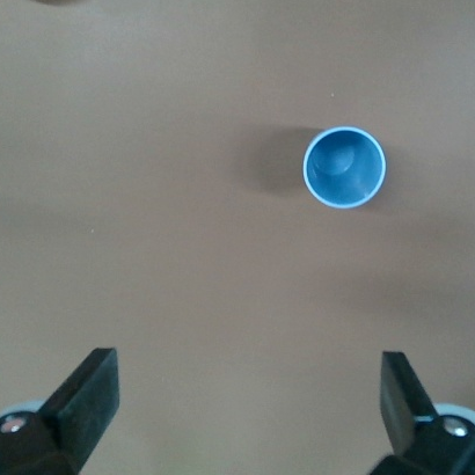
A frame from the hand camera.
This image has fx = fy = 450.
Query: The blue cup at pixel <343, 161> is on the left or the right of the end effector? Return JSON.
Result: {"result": "right"}
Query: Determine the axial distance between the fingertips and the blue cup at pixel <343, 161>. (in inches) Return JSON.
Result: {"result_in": 15}
